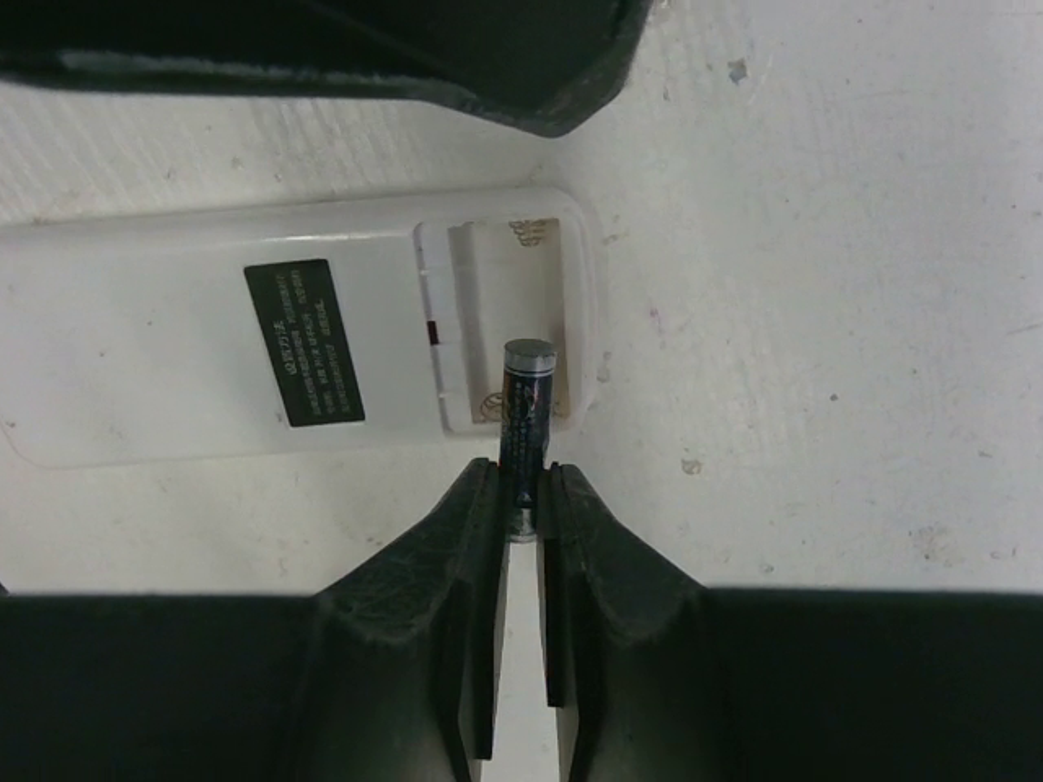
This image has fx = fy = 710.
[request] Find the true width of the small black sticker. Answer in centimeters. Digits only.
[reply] 1.7
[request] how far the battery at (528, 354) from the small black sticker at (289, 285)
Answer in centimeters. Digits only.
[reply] 5.0
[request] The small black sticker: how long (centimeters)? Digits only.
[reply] 3.6
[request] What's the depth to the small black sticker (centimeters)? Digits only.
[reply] 14.0
